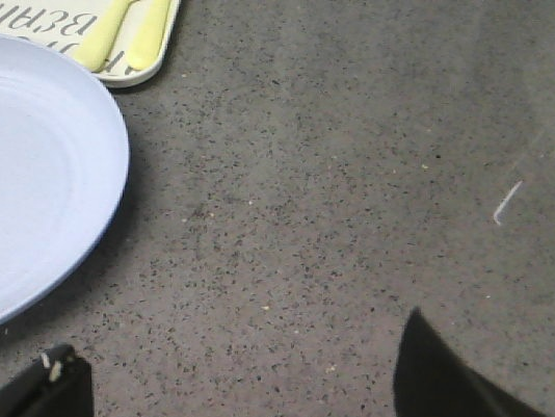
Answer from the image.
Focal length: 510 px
Q: How far am I from the plate at (15, 142), measured at the fingertips?
A: 26.6 cm
Q: What's the camera's distance to the tray at (53, 23)?
A: 39.3 cm
Q: up/down in my cam frame to face the tray at (53, 23)
A: Up
Q: What side-to-side motion aligns the claw with the tray at (53, 23)?
A: Left by 13.9 cm
